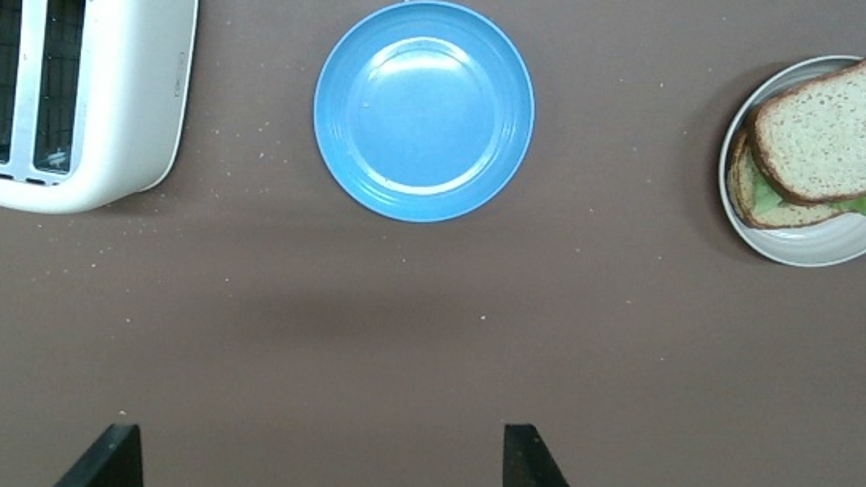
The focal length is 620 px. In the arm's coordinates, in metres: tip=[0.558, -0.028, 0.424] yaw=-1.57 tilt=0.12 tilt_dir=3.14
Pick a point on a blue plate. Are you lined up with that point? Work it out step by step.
Blue plate: pixel (424, 110)
Where the gripper would land: (353, 179)
Offset right in the picture ≈ 0.066 m
Offset up in the picture ≈ 0.061 m
Picture right, in the arm's axes = (cos(yaw), sin(yaw)) = (cos(-1.57), sin(-1.57)) = (0.001, -1.000)
Picture up, in the arm's axes = (-sin(yaw), cos(yaw)) = (1.000, 0.001)
Move = offset right × picture right + offset up × picture up = 0.066 × (0.001, -1.000) + 0.061 × (1.000, 0.001) = (0.061, -0.066) m
New position = tip + move = (0.558, -0.028) + (0.061, -0.066) = (0.619, -0.094) m
Length of the move = √(0.061² + (-0.066)²) = 0.090 m
Lined up (within 0.02 m)? 0.090 ≥ 0.02, so no
